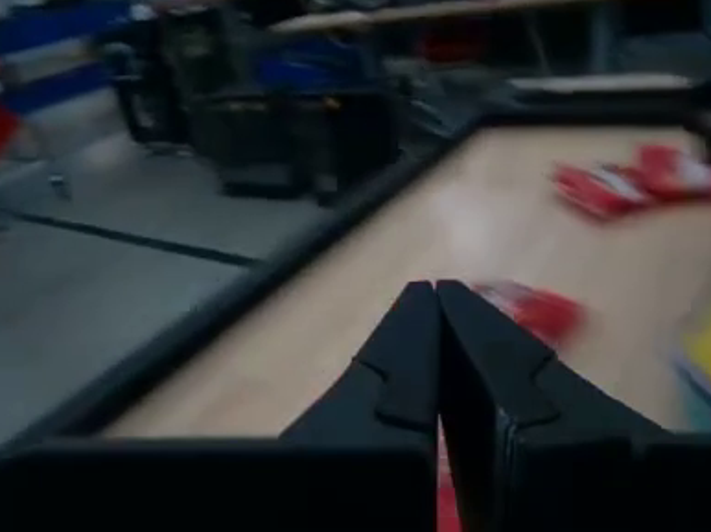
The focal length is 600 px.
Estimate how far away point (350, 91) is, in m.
2.459
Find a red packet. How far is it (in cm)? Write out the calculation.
Position in the image: (597, 190)
Edges: (559, 193), (647, 193)
Span in pixels = 647 − 559 = 88 px
Real span ≈ 6.0 cm
Distance from the camera = focal length × real span / span in pixels = 600 × 6.0 / 88 = 40.9 cm
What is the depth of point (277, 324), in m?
0.366
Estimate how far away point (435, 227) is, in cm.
44.8
